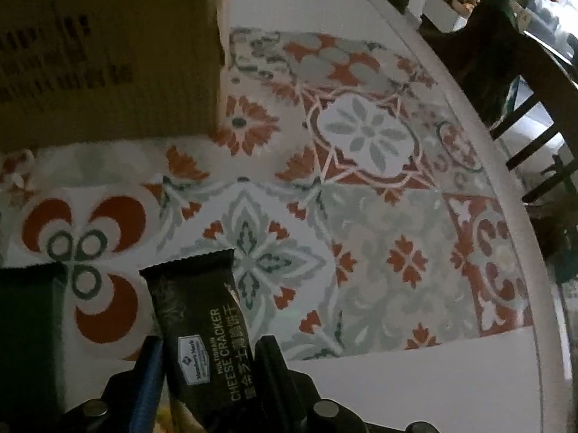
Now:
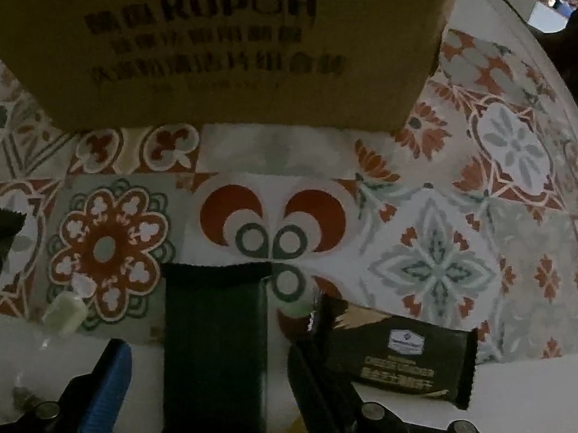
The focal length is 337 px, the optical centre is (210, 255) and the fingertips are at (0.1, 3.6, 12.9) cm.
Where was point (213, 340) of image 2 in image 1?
[14, 334]
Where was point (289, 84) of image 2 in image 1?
[92, 100]
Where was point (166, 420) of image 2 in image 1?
out of view
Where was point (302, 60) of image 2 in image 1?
[94, 75]
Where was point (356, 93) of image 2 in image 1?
[155, 99]
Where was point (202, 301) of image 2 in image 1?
[8, 300]
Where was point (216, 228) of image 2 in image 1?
[33, 238]
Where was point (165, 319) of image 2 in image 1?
out of view
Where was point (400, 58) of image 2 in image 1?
[182, 56]
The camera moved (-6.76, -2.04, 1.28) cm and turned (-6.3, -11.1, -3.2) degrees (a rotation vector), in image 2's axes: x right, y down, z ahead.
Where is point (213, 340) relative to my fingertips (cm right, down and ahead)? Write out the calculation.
Match in image 1: (14, 334)
Lens distortion: too large to triangulate
Depth by eye ≈ 14.5 cm
Right of the camera = (x - centre x) × depth / focal length = (213 - 210) × 14.5 / 337 = 0.1 cm
Down from the camera = (y - centre y) × depth / focal length = (340 - 255) × 14.5 / 337 = 3.7 cm
Offset = (right, down, depth) - fingertips = (0.1, 3.7, 14.5) - (0.1, 3.6, 12.9) = (0.0, 0.1, 1.6) cm
Is that point where the fingertips would close? maybe
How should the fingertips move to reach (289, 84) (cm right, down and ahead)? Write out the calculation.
Match in image 1: (92, 100)
Lens distortion: too large to triangulate
Depth by eye ≈ 15.0 cm
Right of the camera ≈ 4.0 cm
Down from the camera ≈ -8.6 cm
Offset = (right, down, depth) - fingertips = (4.0, -8.6, 15.0) - (0.1, 3.6, 12.9) = (3.9, -12.2, 2.1) cm
Is that point where the fingertips would close? no
